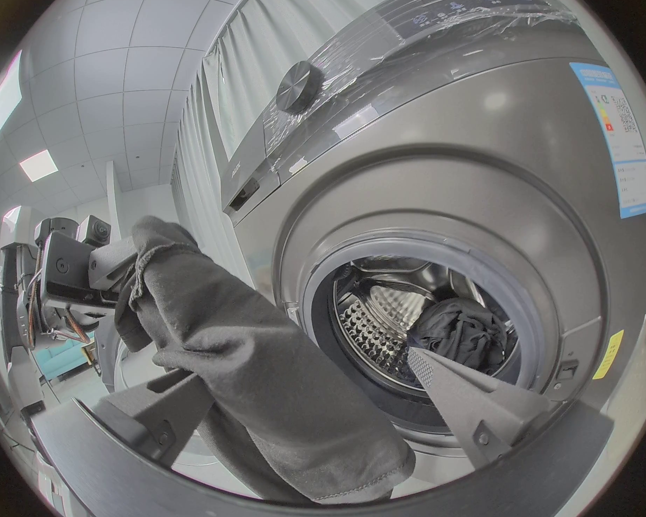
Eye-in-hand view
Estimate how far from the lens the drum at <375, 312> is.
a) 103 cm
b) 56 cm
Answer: b) 56 cm
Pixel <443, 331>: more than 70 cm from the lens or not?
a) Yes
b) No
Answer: b) No
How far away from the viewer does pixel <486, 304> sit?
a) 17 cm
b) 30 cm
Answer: b) 30 cm
